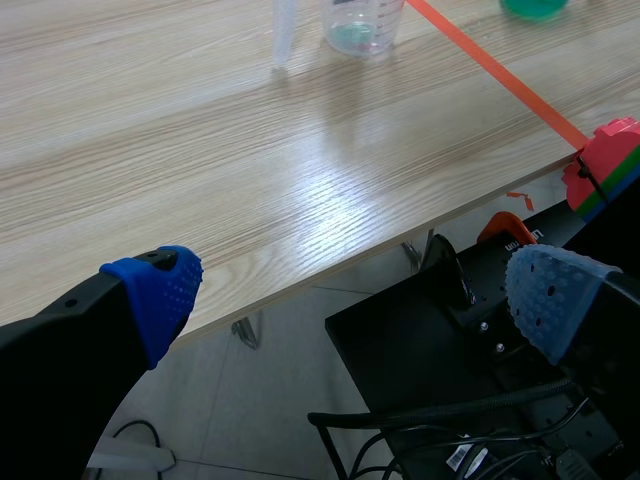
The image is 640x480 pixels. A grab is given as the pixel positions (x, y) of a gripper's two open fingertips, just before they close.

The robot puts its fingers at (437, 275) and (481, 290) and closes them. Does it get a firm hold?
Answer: No

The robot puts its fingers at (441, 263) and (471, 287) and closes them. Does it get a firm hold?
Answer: No

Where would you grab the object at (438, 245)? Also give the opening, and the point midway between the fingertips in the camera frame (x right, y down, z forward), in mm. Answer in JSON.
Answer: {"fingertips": [[441, 274], [463, 262]], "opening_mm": 33, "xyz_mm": [166, 26, 506]}

